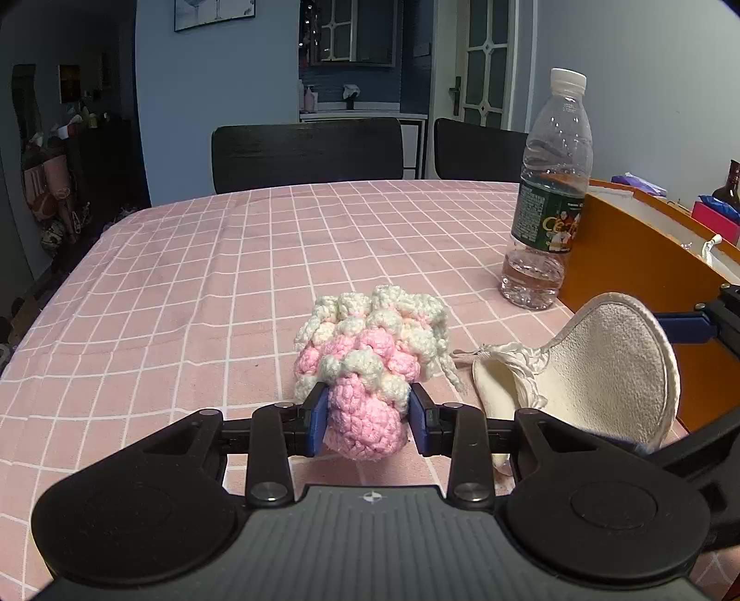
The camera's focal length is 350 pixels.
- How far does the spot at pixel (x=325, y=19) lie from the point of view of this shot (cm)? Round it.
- 179 cm
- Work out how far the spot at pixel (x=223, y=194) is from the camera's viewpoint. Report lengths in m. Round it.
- 0.61 m
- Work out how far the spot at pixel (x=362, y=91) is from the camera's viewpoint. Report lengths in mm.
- 2163 mm
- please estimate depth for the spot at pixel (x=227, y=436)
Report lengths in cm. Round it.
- 9 cm
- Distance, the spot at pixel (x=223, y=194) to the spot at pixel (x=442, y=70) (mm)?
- 1768 mm
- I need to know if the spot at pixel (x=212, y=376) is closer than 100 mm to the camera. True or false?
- False
